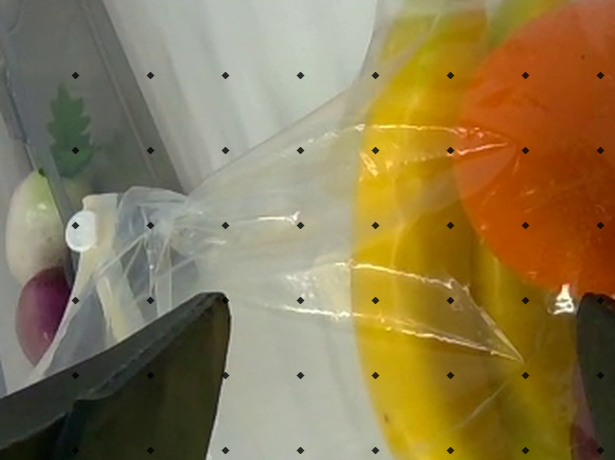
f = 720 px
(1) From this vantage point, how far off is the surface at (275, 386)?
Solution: 39.9 cm
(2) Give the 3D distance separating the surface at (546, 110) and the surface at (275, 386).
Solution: 28.5 cm
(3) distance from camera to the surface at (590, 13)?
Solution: 14.6 cm
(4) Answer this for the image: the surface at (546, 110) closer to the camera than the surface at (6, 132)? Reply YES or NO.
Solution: YES
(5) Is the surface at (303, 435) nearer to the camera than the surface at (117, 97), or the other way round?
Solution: the surface at (303, 435)
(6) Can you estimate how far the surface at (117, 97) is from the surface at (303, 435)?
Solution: 26.4 cm
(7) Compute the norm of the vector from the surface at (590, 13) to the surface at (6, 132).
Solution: 64.5 cm
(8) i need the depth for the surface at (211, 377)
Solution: 14.1 cm
